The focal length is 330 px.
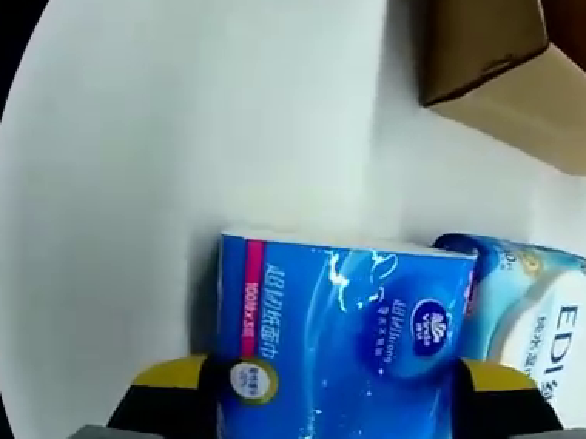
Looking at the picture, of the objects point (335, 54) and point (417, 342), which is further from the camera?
point (335, 54)

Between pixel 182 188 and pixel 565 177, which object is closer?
pixel 182 188

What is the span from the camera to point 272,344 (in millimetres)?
96

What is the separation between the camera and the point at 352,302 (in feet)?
0.327

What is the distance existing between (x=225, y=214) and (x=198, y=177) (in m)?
0.022

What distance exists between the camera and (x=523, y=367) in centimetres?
10.8

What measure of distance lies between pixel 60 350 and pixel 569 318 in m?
0.269

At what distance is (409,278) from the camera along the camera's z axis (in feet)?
0.340

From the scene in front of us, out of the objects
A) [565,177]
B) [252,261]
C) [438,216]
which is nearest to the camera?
[252,261]

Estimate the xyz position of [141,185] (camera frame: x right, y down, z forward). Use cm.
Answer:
(-7.3, -1.6, 14.4)

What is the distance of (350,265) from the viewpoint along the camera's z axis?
3.94 inches

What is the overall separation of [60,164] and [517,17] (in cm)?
22.4

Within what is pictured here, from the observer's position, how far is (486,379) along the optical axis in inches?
3.14

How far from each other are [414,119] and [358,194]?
0.056 m

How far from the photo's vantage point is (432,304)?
105 millimetres

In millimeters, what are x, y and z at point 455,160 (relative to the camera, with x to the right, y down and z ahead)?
(95, -35, 172)

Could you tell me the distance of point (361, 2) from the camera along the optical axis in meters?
0.160

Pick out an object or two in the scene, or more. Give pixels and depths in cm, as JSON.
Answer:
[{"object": "blue tissue pack", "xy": [336, 373], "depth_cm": 9.9}]
